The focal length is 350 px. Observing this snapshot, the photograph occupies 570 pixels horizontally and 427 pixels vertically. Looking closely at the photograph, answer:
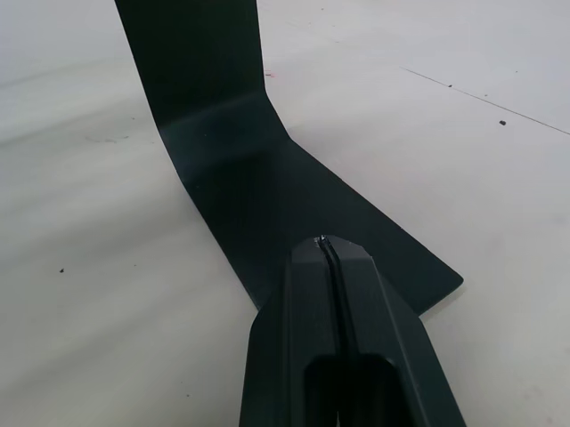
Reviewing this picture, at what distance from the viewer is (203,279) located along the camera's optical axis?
10.9cm

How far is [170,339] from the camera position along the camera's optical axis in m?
0.10

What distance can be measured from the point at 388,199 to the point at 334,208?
23 millimetres

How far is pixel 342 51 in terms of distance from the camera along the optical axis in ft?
0.81

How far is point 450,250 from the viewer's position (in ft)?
0.38

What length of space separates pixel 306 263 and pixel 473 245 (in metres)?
0.07

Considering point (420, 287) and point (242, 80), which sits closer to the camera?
point (420, 287)

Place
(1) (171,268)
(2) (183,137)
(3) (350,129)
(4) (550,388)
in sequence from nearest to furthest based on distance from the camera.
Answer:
(4) (550,388)
(1) (171,268)
(2) (183,137)
(3) (350,129)

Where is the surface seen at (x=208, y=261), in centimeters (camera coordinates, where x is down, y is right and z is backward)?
(1.5, -2.5, -11.3)

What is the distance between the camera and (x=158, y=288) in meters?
0.11

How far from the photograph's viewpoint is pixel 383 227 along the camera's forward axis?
0.12 metres

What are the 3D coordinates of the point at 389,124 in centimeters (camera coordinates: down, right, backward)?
(-4.4, 5.1, -17.8)

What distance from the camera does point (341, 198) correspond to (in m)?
0.13

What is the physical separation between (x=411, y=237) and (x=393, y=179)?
3.4cm

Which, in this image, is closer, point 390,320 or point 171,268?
point 390,320

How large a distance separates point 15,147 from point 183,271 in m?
0.13

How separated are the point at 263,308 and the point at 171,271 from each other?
0.05 meters

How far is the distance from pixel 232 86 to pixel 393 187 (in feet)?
0.25

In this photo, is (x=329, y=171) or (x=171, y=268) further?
(x=329, y=171)

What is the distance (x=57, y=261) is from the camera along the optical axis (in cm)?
11.9

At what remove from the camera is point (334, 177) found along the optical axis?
14.3 centimetres

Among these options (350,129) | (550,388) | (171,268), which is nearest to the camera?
(550,388)

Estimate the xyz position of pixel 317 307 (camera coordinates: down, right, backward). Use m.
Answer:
(0.017, 0.005, -0.063)
